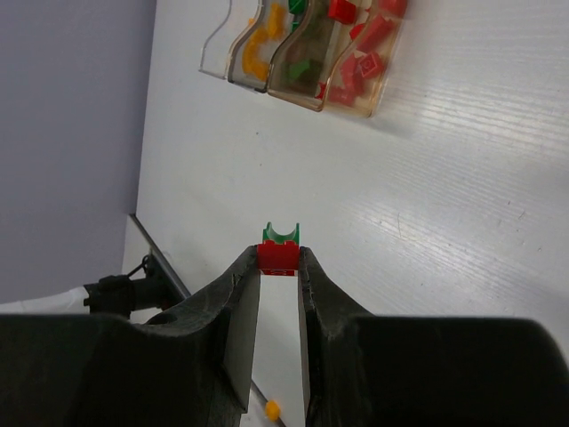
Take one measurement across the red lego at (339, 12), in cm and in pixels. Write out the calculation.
Real size: about 2.6 cm
Edges: (328, 12), (356, 12)
Size in pixels = 356 - 328 = 28 px
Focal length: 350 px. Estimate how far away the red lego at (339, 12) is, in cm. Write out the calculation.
Depth = focal length * real size / size in pixels = 350 * 2.6 / 28 = 32.5 cm
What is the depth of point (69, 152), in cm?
78.5
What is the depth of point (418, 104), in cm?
27.5
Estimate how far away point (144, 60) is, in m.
0.802
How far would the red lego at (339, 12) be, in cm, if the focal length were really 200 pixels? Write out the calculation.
Depth = focal length * real size / size in pixels = 200 * 2.6 / 28 = 18.6 cm
